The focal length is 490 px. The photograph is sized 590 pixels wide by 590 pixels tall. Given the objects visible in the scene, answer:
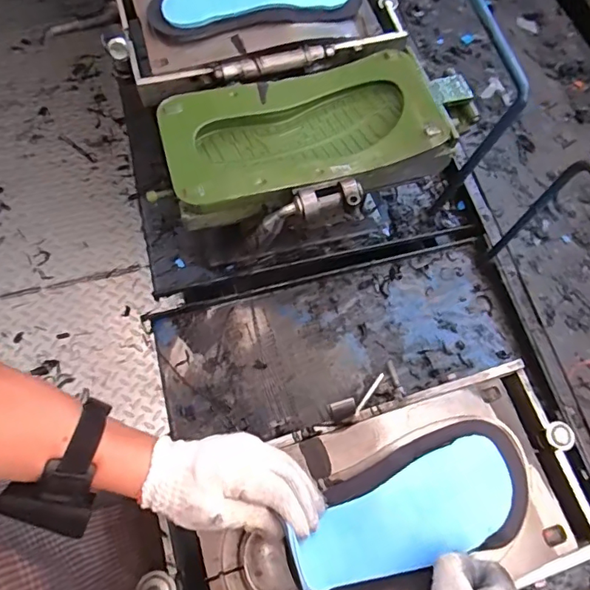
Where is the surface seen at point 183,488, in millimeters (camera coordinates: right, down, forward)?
(-88, 152, 390)

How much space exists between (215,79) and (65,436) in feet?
1.51

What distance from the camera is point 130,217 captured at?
4.742ft

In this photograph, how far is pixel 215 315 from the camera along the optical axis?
26.73 inches

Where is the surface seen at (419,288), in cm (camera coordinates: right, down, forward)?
(18.1, -1.0, 70.4)

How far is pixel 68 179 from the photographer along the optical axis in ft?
4.91

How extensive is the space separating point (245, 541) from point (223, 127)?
0.47 meters

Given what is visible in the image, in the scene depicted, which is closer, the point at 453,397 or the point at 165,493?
the point at 165,493

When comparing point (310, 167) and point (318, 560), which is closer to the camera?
point (318, 560)

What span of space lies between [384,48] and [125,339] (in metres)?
1.01

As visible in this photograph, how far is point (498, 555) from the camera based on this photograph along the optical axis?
1.411 ft

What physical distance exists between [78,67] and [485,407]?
1.67 m

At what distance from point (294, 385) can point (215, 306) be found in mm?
153

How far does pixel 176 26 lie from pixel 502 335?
0.60m

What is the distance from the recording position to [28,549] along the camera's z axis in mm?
461

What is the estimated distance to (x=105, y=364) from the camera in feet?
4.33

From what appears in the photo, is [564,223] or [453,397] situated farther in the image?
[564,223]

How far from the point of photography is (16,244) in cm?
141.7

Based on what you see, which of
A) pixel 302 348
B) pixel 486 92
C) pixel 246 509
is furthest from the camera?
pixel 486 92

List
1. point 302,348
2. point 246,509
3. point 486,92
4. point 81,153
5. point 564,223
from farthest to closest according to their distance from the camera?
point 81,153 > point 486,92 > point 564,223 > point 302,348 > point 246,509

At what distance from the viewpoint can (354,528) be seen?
1.397ft

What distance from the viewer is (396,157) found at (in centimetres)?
58.1

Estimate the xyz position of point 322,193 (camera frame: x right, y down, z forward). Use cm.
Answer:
(3.2, -11.6, 55.5)
